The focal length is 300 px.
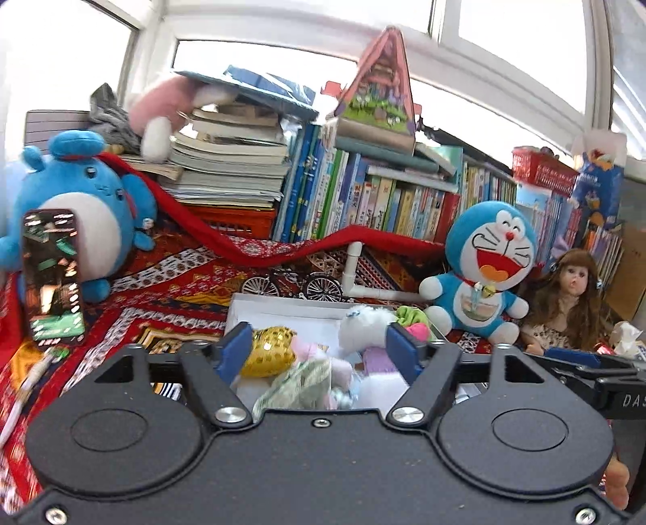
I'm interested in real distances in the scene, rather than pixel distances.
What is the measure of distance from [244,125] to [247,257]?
22.5 cm

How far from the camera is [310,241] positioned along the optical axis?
521 millimetres

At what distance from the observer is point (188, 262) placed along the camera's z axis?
1.576 ft

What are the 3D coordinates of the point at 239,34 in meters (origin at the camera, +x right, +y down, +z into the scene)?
(-0.196, -0.530, 0.563)

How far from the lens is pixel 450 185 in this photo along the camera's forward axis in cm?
57.3

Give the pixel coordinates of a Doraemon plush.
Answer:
(489, 267)

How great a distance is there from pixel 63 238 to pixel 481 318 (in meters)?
0.630

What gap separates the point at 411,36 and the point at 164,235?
0.718m

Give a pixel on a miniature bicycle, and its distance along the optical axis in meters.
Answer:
(297, 285), 0.518 meters

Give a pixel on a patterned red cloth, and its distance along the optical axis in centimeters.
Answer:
(170, 283), 45.1 centimeters

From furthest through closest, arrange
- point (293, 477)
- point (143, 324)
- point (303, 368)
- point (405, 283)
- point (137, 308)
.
point (405, 283), point (137, 308), point (143, 324), point (303, 368), point (293, 477)

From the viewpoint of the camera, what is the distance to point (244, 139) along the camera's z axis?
461mm

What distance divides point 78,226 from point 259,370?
0.283 m

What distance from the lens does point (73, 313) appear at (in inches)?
10.48

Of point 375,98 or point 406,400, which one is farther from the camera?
point 375,98

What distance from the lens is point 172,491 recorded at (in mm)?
35

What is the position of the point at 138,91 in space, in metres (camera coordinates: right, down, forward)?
(-0.435, -0.388, 0.544)

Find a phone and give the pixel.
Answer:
[53, 283]

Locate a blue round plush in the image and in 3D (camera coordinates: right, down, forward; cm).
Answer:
[81,210], at (-30.2, -5.5, 28.9)

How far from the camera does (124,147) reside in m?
0.436

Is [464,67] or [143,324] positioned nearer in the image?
[143,324]

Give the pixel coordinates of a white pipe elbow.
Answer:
[349, 286]

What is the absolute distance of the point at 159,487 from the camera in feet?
0.114
